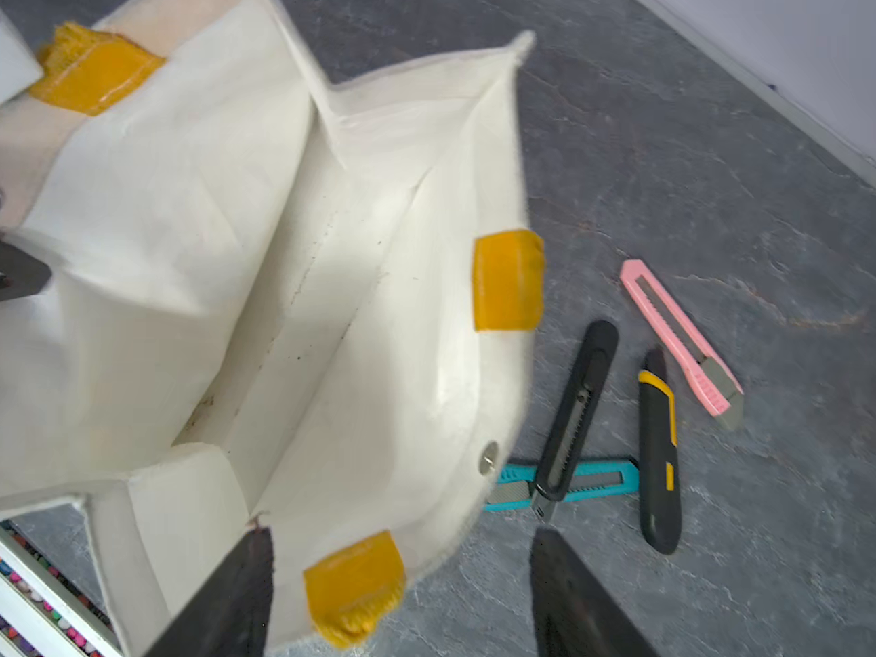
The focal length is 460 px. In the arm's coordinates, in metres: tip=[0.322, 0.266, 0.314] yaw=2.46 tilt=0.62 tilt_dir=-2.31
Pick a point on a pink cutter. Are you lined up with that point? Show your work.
Pink cutter: pixel (679, 342)
Spot straight below the gripper: (384, 424)
Gap right in the image: about 0.259 m
Gap up in the image: about 0.068 m
Image right, in the arm's axes = (cos(yaw), sin(yaw)) = (cos(2.46), sin(2.46)) = (-0.777, 0.630)
Image up, in the arm's axes = (-sin(yaw), cos(yaw)) = (-0.630, -0.777)
Move = gap right * image right + gap up * image up = 0.259 * (-0.777, 0.630) + 0.068 * (-0.630, -0.777) = (-0.244, 0.110) m
Goal = tip + move = (0.322, 0.266) + (-0.244, 0.110) = (0.078, 0.376) m
Distance to move = sqrt((-0.244)^2 + 0.110^2) = 0.268 m
Lined up (within 0.02 m)? 0.268 >= 0.02, so no
